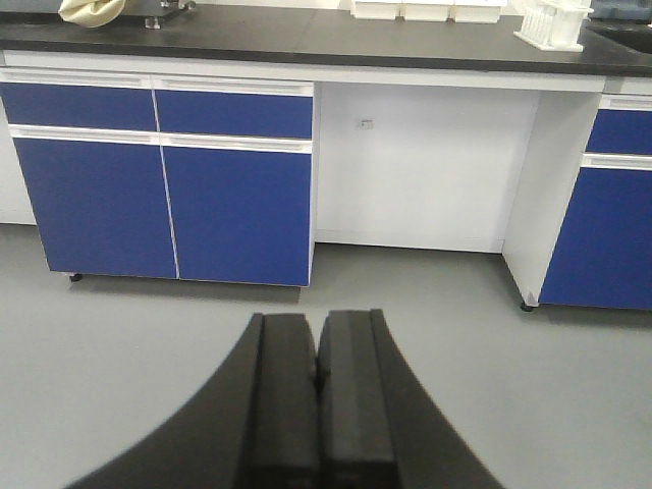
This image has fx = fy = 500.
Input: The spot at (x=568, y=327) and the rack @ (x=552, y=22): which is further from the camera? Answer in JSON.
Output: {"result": "spot at (x=568, y=327)"}
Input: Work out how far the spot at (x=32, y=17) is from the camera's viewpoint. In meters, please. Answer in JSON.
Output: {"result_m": 1.388}
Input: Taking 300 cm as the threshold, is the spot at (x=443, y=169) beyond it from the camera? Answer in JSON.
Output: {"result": false}
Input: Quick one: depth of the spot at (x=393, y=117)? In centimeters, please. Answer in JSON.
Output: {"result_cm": 154.2}
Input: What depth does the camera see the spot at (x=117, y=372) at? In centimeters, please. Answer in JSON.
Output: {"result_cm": 125.5}
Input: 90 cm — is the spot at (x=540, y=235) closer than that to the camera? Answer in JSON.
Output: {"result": false}
